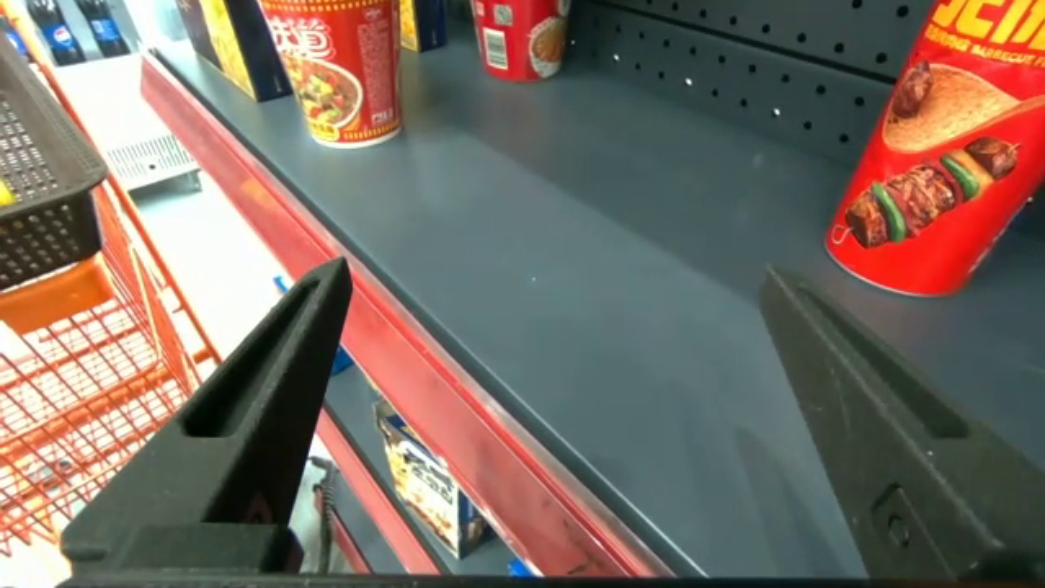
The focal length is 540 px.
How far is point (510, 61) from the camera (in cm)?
46.1
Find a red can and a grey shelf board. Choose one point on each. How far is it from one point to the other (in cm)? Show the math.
Red can: pixel (520, 25), depth ≈ 44.2 cm
Grey shelf board: pixel (572, 214), depth ≈ 32.5 cm
Gap in the image plane ≈ 17.4 cm
Depth gap = 44.2 − 32.5 = 11.7 cm
Straight-line distance = √(gap in the image plane² + depth gap²) = √(17.4² + 11.7²) = 21.0 cm
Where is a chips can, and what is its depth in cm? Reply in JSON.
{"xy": [952, 164], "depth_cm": 22.9}
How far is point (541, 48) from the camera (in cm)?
45.7
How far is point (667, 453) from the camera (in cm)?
21.1
